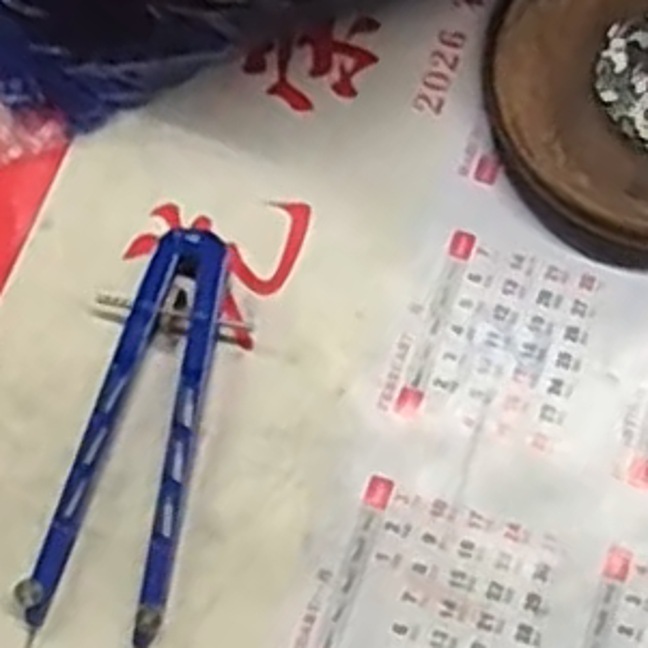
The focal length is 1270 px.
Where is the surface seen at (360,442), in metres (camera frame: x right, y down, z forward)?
(0.011, 0.035, 0.371)

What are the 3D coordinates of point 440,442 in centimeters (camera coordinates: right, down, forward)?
(3.4, 3.5, 36.7)

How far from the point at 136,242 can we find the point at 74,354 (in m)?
0.04

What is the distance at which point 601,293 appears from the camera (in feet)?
1.25

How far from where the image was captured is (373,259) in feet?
1.29

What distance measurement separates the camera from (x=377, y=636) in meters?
0.35

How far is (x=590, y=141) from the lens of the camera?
0.39 meters

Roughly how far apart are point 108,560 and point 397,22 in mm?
195

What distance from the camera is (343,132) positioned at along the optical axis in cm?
41.2

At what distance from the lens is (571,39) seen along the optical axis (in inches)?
15.86

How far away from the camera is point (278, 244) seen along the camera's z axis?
0.40 m

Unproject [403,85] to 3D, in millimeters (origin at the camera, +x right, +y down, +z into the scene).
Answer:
(26, -77, 413)

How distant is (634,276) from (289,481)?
4.77 inches

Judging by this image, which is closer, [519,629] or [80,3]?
[519,629]

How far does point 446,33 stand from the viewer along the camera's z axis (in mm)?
417

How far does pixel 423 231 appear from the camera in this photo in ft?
1.29

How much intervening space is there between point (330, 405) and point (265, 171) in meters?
0.08

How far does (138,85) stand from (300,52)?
0.05 metres

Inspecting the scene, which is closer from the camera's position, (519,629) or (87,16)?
(519,629)

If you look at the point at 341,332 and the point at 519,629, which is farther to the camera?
the point at 341,332

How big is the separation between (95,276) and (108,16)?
0.08m
